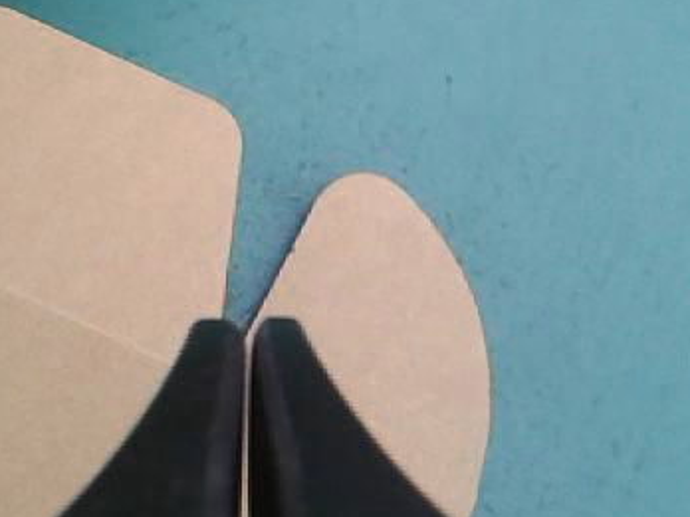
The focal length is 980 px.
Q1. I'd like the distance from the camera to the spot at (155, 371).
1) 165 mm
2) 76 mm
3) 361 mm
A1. 3

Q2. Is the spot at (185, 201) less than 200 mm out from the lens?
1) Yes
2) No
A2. 2

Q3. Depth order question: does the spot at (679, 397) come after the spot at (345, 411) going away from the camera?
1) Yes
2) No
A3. 1

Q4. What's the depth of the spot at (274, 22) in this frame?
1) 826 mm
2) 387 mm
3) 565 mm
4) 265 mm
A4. 2

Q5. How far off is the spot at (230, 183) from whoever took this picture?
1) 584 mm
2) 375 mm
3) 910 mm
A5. 2

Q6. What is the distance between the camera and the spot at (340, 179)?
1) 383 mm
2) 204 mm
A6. 1

